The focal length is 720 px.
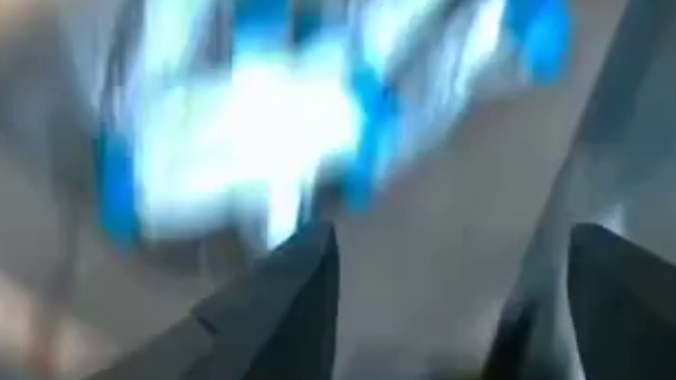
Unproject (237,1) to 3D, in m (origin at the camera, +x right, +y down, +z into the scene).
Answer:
(-0.029, -0.055, 0.207)

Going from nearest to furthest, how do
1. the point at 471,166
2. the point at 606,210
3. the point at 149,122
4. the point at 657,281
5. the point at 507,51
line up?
the point at 657,281, the point at 149,122, the point at 507,51, the point at 471,166, the point at 606,210

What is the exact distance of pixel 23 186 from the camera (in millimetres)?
234

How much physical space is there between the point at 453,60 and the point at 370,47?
3.1 cm

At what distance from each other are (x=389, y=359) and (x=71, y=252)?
14.2cm

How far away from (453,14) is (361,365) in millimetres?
163

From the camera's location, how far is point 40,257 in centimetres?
24.9

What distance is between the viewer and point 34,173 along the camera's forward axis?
0.764 ft

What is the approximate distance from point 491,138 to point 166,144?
127mm

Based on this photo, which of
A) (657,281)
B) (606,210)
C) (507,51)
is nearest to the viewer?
(657,281)

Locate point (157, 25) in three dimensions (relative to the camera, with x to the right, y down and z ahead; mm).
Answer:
(-51, -47, 206)

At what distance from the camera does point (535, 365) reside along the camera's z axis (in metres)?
0.322

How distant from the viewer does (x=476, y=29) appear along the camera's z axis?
230 millimetres

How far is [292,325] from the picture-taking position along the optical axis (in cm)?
7.5

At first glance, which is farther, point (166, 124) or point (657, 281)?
point (166, 124)

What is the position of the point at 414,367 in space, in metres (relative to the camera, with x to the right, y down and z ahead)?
(0.035, 0.080, 0.328)

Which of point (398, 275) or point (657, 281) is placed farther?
point (398, 275)

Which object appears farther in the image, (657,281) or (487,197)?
(487,197)

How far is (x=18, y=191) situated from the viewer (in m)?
0.235

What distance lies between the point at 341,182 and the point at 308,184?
0.028m

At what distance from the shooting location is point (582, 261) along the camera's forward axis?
0.097m

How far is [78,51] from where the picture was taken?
0.217 m
